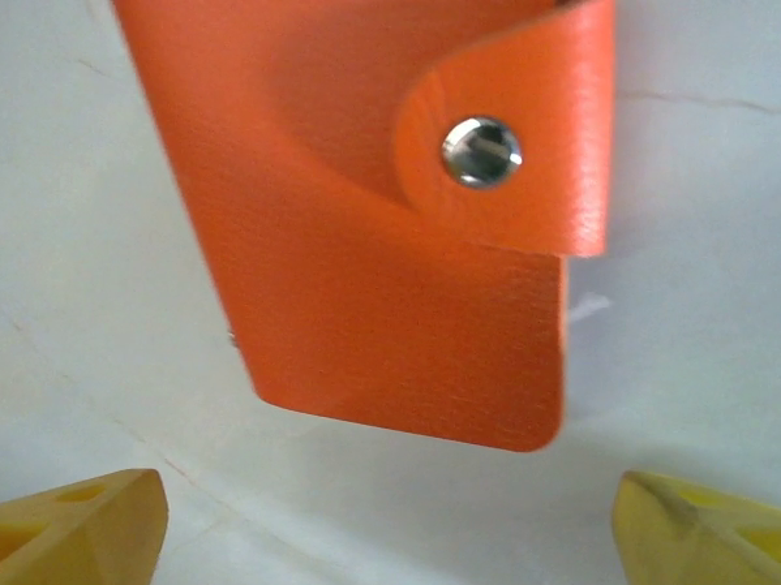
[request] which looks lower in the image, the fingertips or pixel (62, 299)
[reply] the fingertips
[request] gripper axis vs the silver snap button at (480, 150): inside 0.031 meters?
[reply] no
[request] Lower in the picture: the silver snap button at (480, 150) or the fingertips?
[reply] the fingertips
